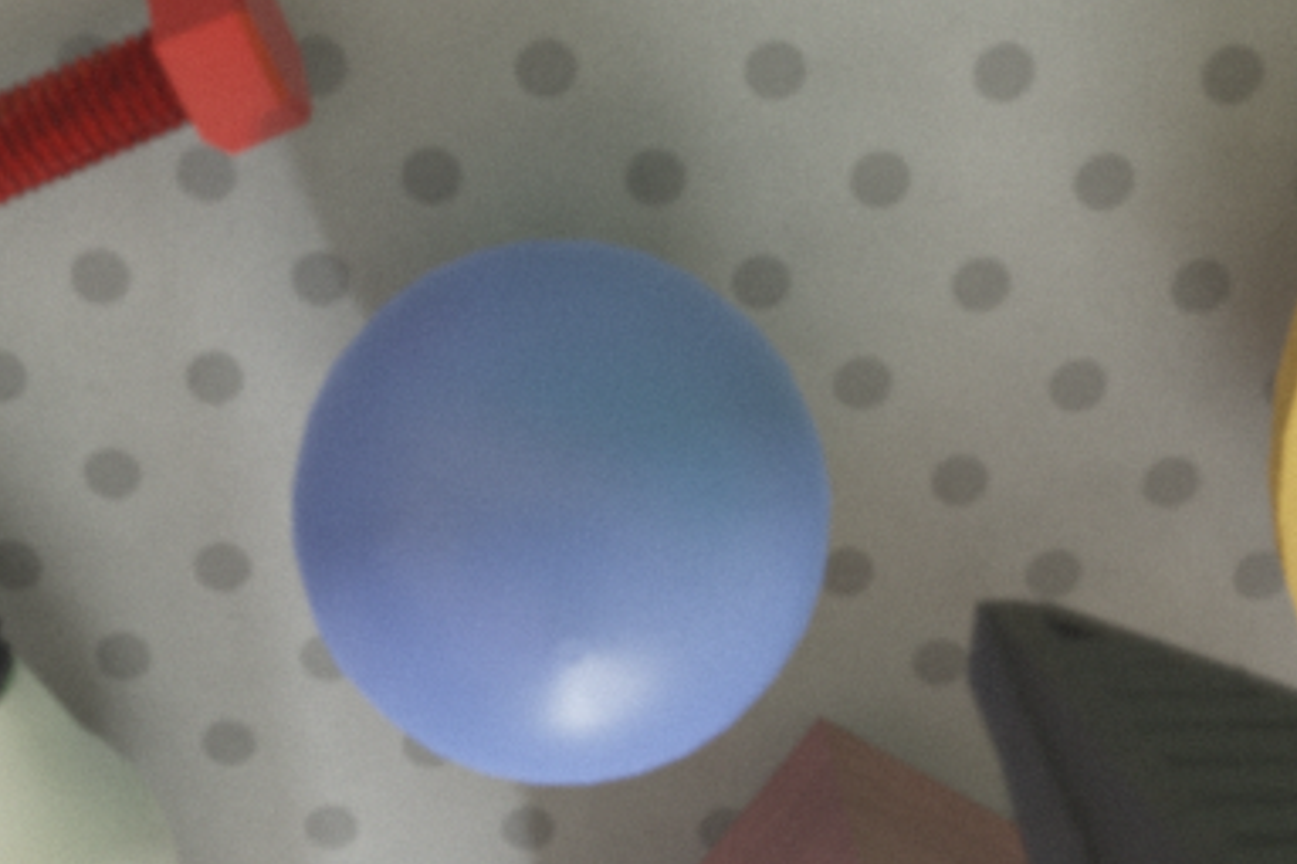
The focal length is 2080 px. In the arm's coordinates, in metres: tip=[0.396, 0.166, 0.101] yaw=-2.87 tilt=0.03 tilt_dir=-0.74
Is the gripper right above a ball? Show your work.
Ball: pixel (560, 509)
Spot straight below the gripper: (362, 138)
Gap right in the picture: about 0.021 m
Gap up in the picture: about -0.018 m
Picture right, in the arm's axes = (cos(yaw), sin(yaw)) = (cos(-2.87), sin(-2.87)) = (-0.963, -0.268)
Picture up, in the arm's axes = (-sin(yaw), cos(yaw)) = (0.268, -0.963)
Move = gap right * picture right + gap up * picture up = 0.021 * (-0.963, -0.268) + (-0.018) * (0.268, -0.963) = (-0.025, 0.012) m
New position = tip + move = (0.396, 0.166) + (-0.025, 0.012) = (0.371, 0.178) m
Length of the move = sqrt((-0.025)^2 + 0.012^2) = 0.028 m
Lined up (within 0.02 m)? 0.028 >= 0.02, so no
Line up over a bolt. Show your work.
Bolt: pixel (38, 130)
Spot straight below the gripper: (362, 138)
Gap right in the picture: about -0.033 m
Gap up in the picture: about 0.005 m
Picture right, in the arm's axes = (cos(yaw), sin(yaw)) = (cos(-2.87), sin(-2.87)) = (-0.963, -0.268)
Picture up, in the arm's axes = (-sin(yaw), cos(yaw)) = (0.268, -0.963)
Move = gap right * picture right + gap up * picture up = -0.033 * (-0.963, -0.268) + 0.005 * (0.268, -0.963) = (0.033, 0.004) m
New position = tip + move = (0.396, 0.166) + (0.033, 0.004) = (0.429, 0.170) m
Length of the move = sqrt(0.033^2 + 0.004^2) = 0.033 m
Lined up before moving (within 0.02 m)? 0.033 >= 0.02, so no
